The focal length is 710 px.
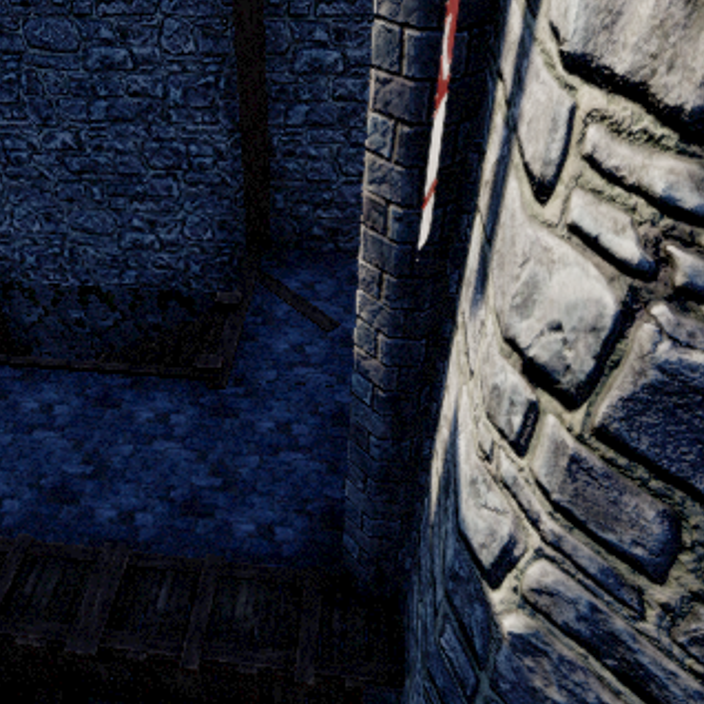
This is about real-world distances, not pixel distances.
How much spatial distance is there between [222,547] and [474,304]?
4.54m

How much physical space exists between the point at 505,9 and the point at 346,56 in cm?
683

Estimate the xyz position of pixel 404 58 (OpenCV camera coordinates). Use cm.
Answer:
(24, -151, 369)

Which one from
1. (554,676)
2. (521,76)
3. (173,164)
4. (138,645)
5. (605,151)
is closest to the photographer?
(605,151)

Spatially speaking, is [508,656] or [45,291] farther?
[45,291]

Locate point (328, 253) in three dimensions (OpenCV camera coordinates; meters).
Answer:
(-0.45, -1.61, 11.52)

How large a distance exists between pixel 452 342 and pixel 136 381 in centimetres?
567

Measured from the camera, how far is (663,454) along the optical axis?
233 centimetres

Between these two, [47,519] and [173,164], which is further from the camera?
[173,164]

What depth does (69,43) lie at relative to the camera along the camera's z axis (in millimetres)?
9590

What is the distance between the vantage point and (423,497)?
18.3ft

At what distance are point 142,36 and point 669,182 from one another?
9337 mm

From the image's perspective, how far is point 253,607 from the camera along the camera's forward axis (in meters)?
6.64

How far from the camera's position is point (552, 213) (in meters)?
2.44

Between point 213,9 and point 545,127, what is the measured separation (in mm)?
8271

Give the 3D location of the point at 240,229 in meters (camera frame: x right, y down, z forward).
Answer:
(-1.89, -2.02, 11.42)

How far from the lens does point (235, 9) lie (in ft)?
30.2

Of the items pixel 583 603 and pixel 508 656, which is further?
pixel 508 656

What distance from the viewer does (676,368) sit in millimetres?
2165

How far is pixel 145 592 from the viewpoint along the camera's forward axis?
6.66 meters

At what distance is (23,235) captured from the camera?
11649 millimetres

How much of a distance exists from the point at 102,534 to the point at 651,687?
18.8ft

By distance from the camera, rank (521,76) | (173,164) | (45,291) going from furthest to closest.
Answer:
(45,291), (173,164), (521,76)
